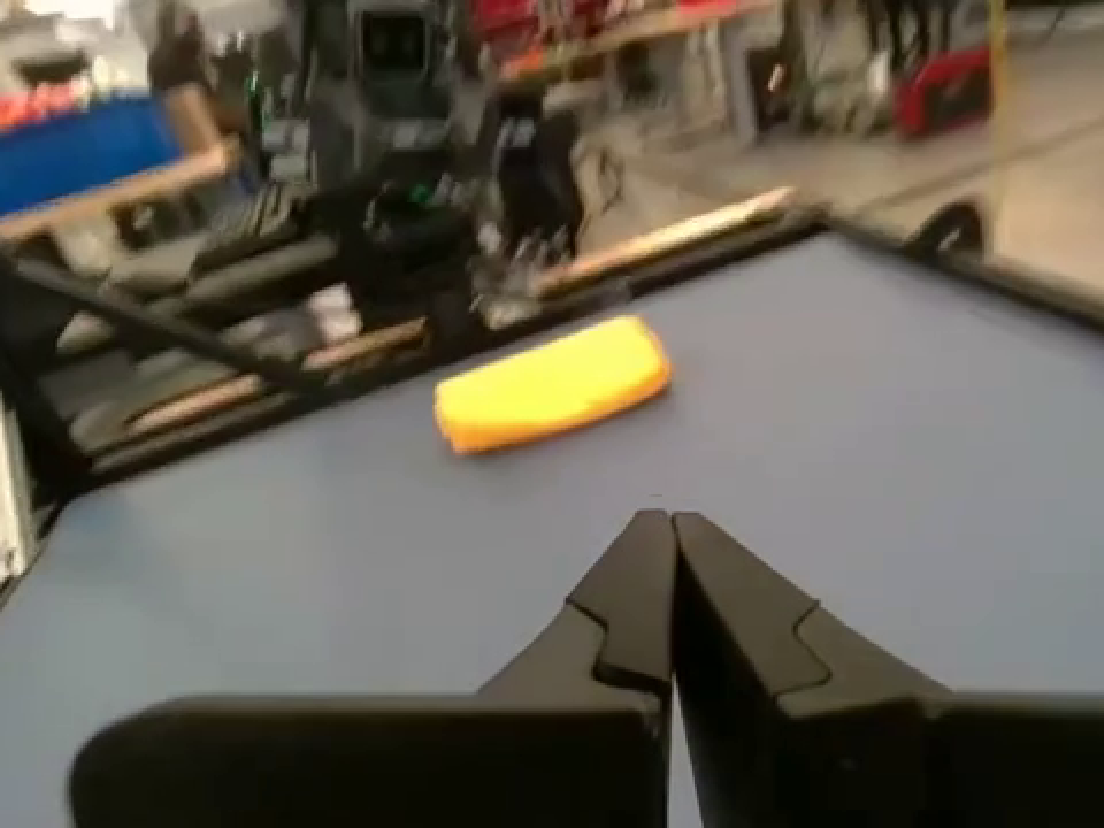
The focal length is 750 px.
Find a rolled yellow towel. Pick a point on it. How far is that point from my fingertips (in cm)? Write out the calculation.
Where the fingertips would meet: pixel (664, 546), depth ≈ 10.9 cm
Rolled yellow towel: pixel (553, 382), depth ≈ 55.5 cm
Forward = object depth - fingertip depth = 55.5 - 10.9 = 44.6 cm
Right of the fingertips ≈ -3.9 cm
Down from the fingertips ≈ -4.5 cm
Total distance = √(forward² + right² + down²) = √(44.6² + (-3.9)² + (-4.5)²) = 45.0 cm
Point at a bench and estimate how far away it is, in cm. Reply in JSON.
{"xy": [1003, 481], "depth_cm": 38.6}
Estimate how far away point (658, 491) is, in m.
0.468
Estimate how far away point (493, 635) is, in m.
0.394
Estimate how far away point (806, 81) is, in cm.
430.1
